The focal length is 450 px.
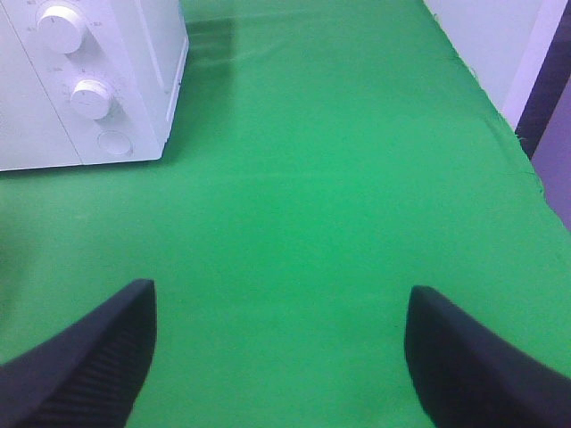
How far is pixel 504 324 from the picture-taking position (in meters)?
0.380

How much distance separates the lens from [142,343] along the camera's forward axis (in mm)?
105

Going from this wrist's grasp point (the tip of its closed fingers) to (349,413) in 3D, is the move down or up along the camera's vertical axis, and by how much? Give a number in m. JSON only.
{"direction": "down", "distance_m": 0.132}

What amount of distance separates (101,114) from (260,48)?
0.346 m

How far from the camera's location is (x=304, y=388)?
35.3 centimetres

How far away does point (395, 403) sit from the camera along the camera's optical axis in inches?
13.44

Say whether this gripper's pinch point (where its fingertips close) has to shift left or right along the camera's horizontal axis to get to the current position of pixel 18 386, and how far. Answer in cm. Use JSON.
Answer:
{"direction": "left", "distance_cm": 4.0}

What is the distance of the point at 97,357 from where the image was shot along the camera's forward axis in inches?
3.18

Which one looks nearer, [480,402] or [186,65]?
[480,402]

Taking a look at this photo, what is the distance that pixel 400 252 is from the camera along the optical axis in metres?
0.436

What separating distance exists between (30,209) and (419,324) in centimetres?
50.3

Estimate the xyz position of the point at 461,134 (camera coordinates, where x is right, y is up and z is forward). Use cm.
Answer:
(21.8, 7.8, 55.6)

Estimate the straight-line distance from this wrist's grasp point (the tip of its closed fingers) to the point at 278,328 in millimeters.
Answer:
280

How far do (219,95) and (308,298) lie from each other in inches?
13.98

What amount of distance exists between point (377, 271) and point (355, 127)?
22.1 cm

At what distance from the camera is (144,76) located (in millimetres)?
482

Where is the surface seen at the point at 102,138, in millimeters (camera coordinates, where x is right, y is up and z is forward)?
(-205, 65, 502)

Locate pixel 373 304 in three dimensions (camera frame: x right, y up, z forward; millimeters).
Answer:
(78, -96, 399)

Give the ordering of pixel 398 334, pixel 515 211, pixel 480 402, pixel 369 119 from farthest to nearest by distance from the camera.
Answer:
1. pixel 369 119
2. pixel 515 211
3. pixel 398 334
4. pixel 480 402

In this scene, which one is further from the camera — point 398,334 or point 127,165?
point 127,165

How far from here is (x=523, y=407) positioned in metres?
0.069

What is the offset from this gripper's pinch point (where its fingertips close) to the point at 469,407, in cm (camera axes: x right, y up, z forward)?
(3.5, -1.0, -3.3)

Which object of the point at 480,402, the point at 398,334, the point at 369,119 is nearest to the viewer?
the point at 480,402

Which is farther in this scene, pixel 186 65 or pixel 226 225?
pixel 186 65

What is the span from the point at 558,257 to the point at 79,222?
1.580ft

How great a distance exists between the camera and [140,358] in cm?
10.4

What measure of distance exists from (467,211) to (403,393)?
20.8 centimetres
